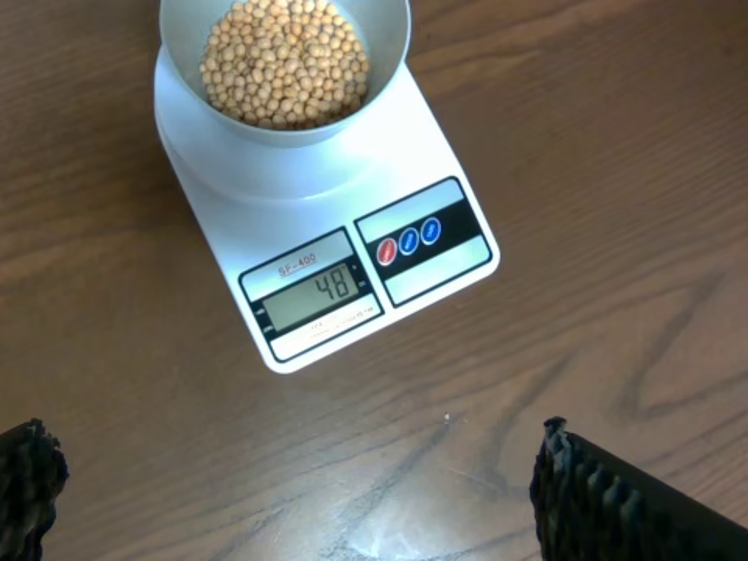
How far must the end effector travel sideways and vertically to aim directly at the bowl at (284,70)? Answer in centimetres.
0.9 centimeters left and 5.5 centimeters up

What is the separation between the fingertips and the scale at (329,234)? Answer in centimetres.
around 20.3 centimeters

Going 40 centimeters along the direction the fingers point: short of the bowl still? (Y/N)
N

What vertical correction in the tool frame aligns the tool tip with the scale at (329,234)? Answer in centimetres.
3.1 centimeters down

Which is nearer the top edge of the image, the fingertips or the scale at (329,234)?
the scale at (329,234)

